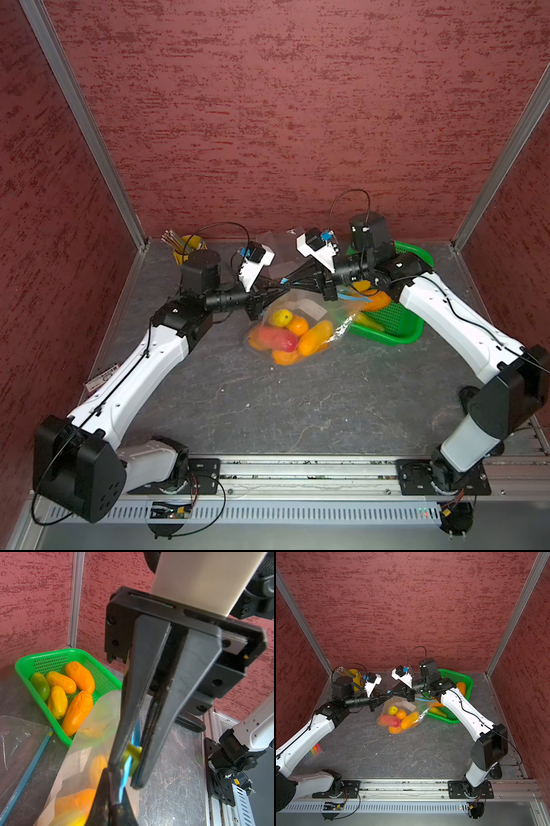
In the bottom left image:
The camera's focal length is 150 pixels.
(1) Would the point at column 221, row 621 be more than 40 millimetres from the camera in this shot? (yes/no)
Solution: Yes
(2) Which object lies further away from the lens, the point at column 273, row 598 or the point at column 229, row 603?
Solution: The point at column 273, row 598
(3) Are the camera and the point at column 204, row 635 separated by more than 65 millimetres? (yes/no)
Solution: Yes
(4) Depth-wise, which is further back, the point at column 62, row 647 or the point at column 247, row 581?
Solution: The point at column 62, row 647
